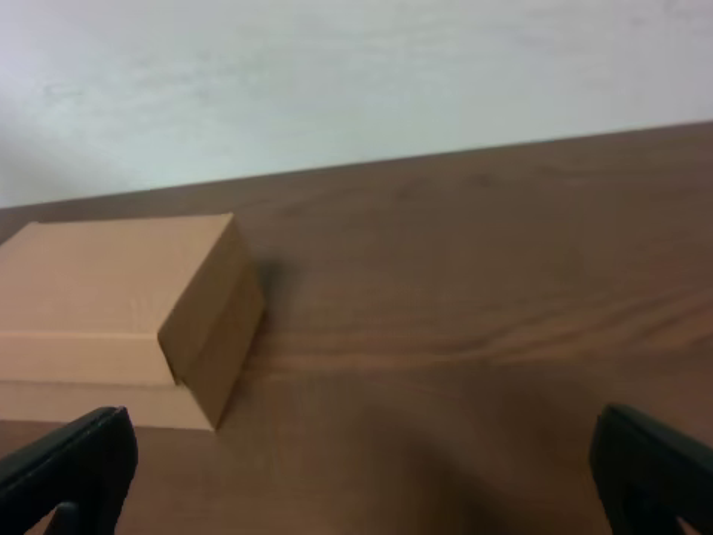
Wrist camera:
the surface at x=340, y=46 depth (from camera) (cm)	54.9
the surface at x=513, y=333 depth value (cm)	37.4
the surface at x=152, y=436 depth from viewpoint (cm)	34.8
distance from camera to the surface at x=64, y=57 (cm)	56.7
